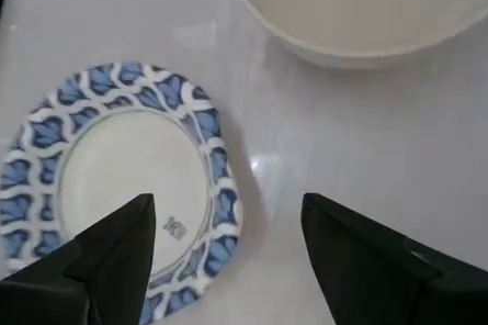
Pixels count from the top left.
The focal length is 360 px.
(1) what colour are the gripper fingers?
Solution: Black
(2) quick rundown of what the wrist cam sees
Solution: A round plate with a decorated rim sits on the left of a smooth, shiny surface, and part of a plain pale bowl shows at the top right. Two gripper fingers reach in from the bottom edge, with the left one overlapping the view of the plate.
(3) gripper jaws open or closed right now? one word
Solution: Open
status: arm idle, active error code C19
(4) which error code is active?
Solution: The active error code is C19.
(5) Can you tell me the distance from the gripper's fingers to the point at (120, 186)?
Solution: 8.0 in
